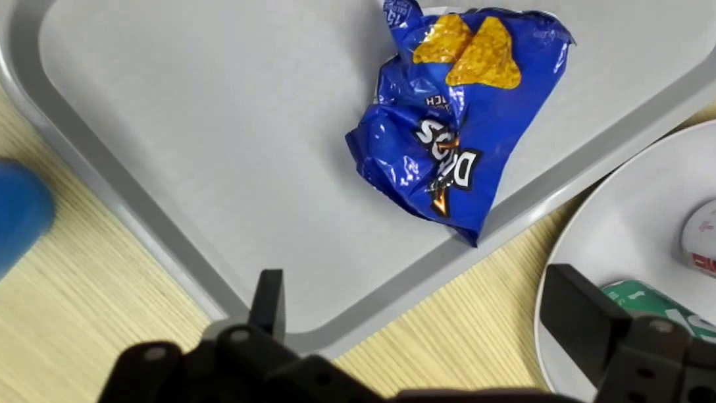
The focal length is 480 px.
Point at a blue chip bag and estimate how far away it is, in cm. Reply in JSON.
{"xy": [466, 81], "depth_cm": 24.3}
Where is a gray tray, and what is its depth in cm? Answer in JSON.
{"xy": [195, 99], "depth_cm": 30.0}
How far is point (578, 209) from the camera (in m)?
0.328
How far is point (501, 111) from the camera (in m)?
0.273
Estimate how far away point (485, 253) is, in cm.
33.0
